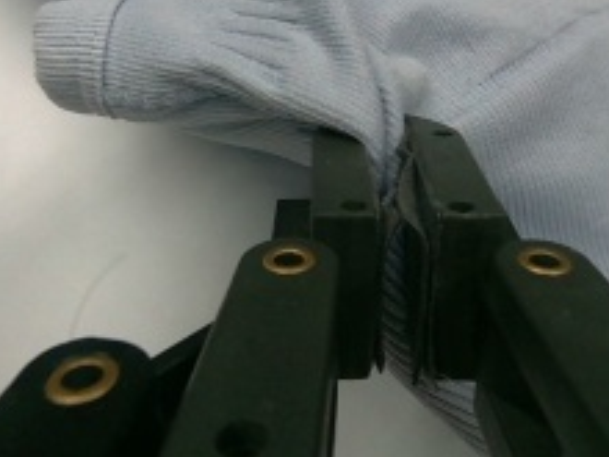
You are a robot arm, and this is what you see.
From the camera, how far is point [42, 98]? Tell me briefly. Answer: That's 20.2 cm.
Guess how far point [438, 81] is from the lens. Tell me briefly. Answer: Close to 12.8 cm.
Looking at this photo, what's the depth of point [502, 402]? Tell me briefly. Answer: It's roughly 8.0 cm from the lens.
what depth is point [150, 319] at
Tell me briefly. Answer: That's 15.6 cm.
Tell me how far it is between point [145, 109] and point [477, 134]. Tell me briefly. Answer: Around 7.0 cm, point to point.
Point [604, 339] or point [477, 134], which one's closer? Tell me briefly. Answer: The closer one is point [604, 339].
